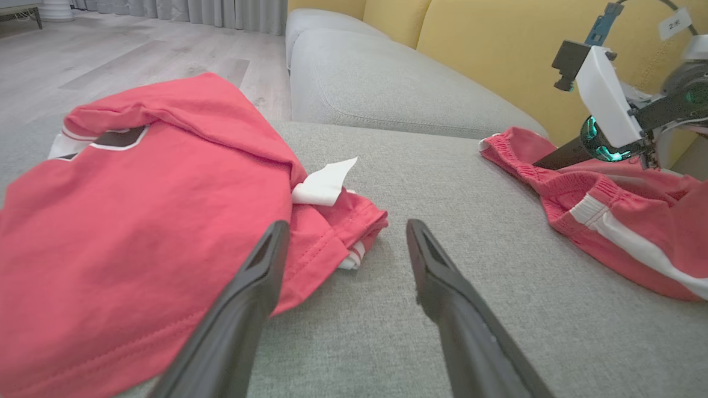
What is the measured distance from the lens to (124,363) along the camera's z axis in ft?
0.35

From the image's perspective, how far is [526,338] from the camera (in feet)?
0.51

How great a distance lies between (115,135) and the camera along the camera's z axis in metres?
0.17

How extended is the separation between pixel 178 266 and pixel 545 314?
0.648 feet

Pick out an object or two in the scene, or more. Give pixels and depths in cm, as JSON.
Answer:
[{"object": "crumpled red shirt", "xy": [130, 219], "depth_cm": 12.4}, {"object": "elastic waistband", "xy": [587, 208], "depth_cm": 20.9}, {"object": "yellow backrest", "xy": [473, 26], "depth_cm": 106.9}]

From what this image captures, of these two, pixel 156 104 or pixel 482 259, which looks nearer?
pixel 156 104

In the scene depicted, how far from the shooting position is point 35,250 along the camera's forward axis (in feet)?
0.37

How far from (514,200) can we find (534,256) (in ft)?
0.24

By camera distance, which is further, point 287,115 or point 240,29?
point 240,29

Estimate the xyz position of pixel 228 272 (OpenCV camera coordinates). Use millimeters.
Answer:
(-55, 32, 125)

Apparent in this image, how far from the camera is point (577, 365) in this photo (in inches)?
5.86

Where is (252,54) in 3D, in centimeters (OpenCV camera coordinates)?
(-76.3, -109.5, 221.7)

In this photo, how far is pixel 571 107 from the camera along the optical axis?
0.69 m

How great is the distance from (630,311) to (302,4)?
2836 mm

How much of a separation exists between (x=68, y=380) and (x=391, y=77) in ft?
2.35

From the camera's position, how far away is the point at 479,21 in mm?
1039

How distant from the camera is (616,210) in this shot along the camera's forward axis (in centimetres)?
19.7

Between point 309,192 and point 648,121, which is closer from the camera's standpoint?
point 309,192
